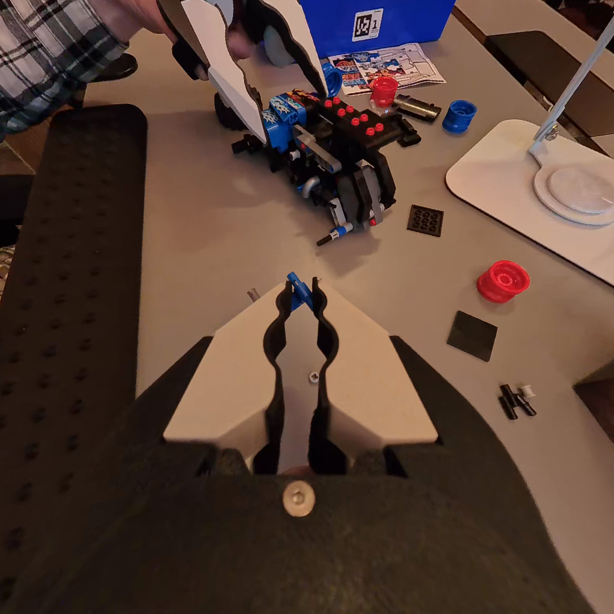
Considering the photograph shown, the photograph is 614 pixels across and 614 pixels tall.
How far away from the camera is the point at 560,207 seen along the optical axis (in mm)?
273

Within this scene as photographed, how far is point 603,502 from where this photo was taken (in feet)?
0.576

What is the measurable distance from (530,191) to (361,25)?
0.325m

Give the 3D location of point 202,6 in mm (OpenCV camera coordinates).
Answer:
(-79, -225, 205)

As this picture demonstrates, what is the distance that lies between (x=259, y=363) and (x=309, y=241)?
0.197m

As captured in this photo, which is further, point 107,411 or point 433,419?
point 107,411

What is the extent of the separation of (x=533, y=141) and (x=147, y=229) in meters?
0.438

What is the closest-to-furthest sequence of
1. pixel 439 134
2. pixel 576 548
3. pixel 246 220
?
pixel 576 548, pixel 246 220, pixel 439 134

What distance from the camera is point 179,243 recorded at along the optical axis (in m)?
0.258

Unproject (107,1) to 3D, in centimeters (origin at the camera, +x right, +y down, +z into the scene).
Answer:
(-18.1, -27.5, 24.6)

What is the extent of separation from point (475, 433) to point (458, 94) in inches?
18.32

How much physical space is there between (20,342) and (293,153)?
10.30 inches

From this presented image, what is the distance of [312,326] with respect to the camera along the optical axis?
0.224m

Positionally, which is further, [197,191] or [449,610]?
[197,191]

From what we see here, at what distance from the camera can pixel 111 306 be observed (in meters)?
0.210

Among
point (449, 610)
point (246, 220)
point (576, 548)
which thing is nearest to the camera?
point (449, 610)

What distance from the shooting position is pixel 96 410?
0.176 metres

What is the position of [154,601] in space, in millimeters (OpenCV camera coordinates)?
(-22, 42, 38)

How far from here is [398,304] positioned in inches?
9.22

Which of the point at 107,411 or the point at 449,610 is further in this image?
the point at 107,411

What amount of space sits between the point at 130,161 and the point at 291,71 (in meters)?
0.264

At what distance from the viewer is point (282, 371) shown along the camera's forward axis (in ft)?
0.682

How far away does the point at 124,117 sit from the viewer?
1.017ft
